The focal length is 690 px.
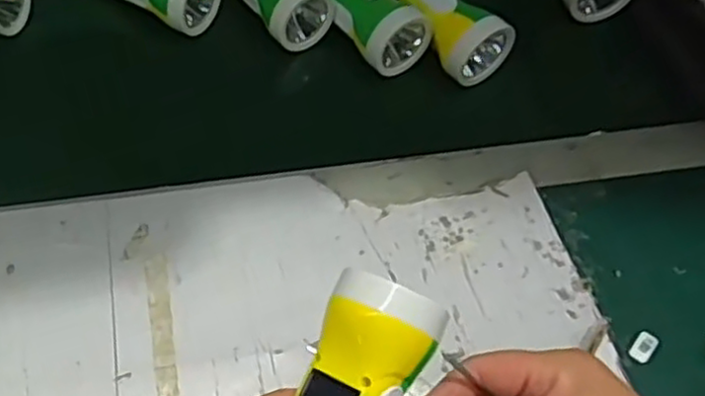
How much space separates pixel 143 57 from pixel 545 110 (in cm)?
39.4

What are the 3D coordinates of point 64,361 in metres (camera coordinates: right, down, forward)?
(-0.173, 0.099, 0.386)

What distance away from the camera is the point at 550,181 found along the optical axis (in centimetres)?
52.1

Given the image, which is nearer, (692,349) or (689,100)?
(692,349)

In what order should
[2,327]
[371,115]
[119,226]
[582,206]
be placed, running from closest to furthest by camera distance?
[2,327]
[119,226]
[582,206]
[371,115]

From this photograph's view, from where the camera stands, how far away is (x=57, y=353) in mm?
389

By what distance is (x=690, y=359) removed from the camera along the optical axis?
45.2cm

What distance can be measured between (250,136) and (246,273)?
159 mm

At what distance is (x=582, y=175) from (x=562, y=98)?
0.18 metres

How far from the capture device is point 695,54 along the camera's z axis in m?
0.58

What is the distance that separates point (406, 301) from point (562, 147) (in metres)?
0.28

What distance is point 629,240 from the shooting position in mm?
500

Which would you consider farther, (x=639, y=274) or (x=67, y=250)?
(x=639, y=274)

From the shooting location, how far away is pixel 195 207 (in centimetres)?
46.1

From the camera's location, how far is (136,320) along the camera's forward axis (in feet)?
1.34

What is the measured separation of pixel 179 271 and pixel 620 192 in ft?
1.02

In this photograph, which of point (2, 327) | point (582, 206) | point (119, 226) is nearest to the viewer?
point (2, 327)

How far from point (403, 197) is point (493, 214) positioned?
0.06 m

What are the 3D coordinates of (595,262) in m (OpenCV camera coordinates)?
(0.152, 0.043, 0.487)

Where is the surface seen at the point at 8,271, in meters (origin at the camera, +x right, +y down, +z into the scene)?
(-0.225, 0.048, 0.415)

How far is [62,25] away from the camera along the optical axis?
58.9 cm

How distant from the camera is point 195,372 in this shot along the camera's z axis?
1.305 ft

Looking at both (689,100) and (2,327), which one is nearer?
(2,327)
